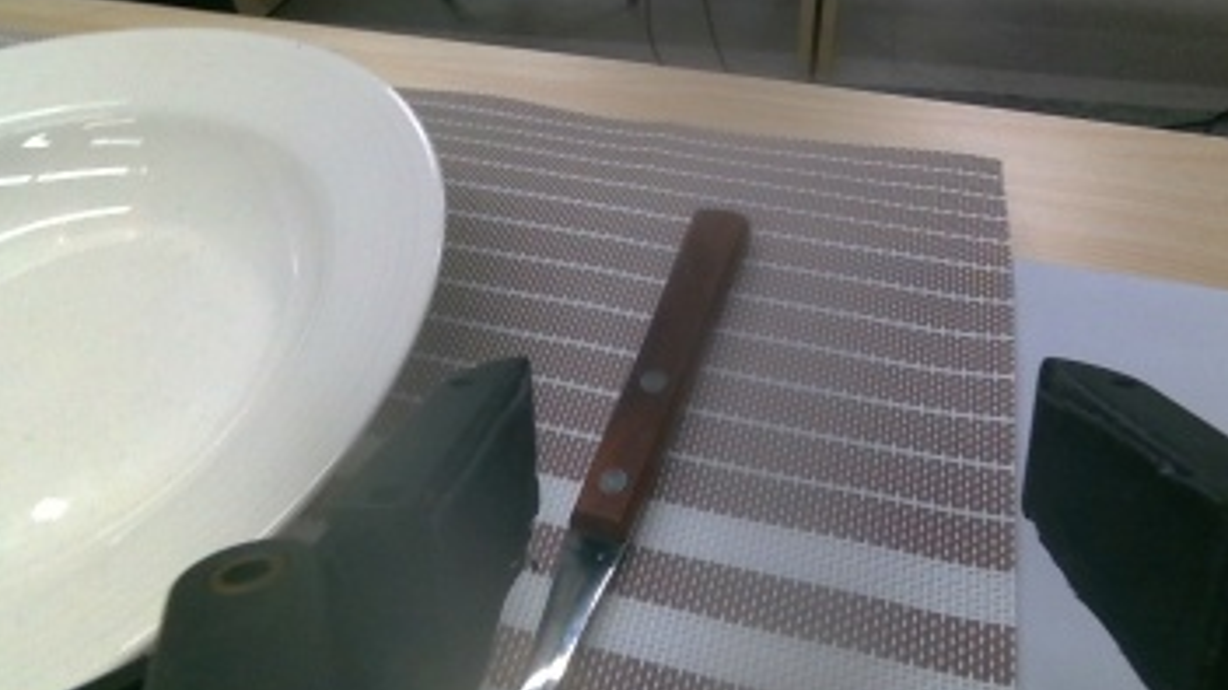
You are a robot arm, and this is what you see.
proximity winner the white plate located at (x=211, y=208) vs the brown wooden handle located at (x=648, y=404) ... brown wooden handle
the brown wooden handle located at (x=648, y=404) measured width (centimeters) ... 1.4
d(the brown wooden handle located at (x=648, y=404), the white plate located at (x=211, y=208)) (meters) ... 0.138
